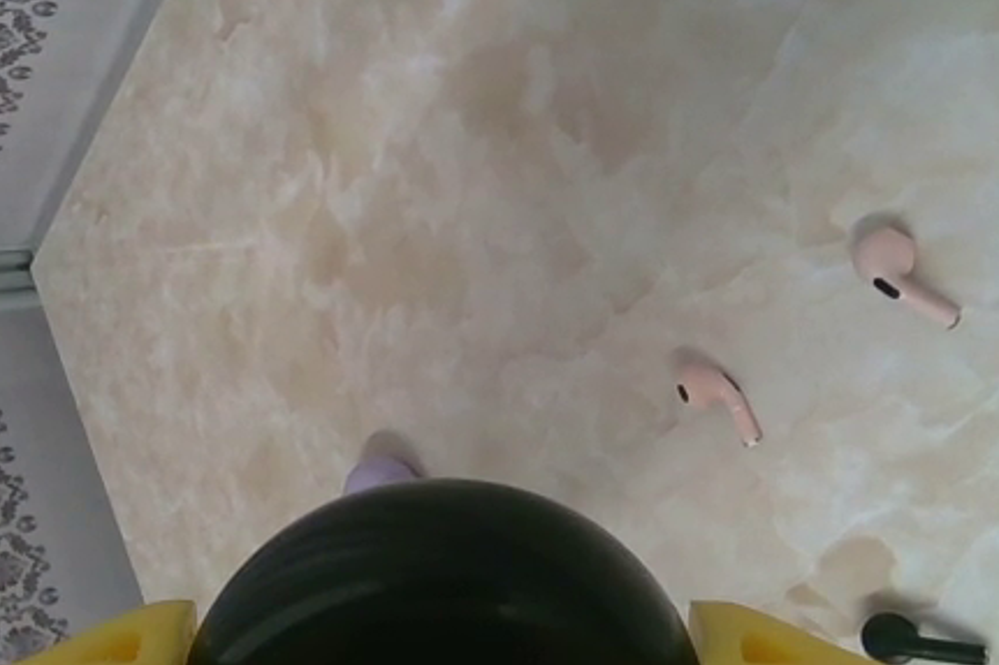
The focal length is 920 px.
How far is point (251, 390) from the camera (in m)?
0.520
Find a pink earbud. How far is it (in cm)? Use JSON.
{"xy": [884, 256], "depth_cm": 25.6}
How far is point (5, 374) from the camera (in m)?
0.763
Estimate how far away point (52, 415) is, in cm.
77.0
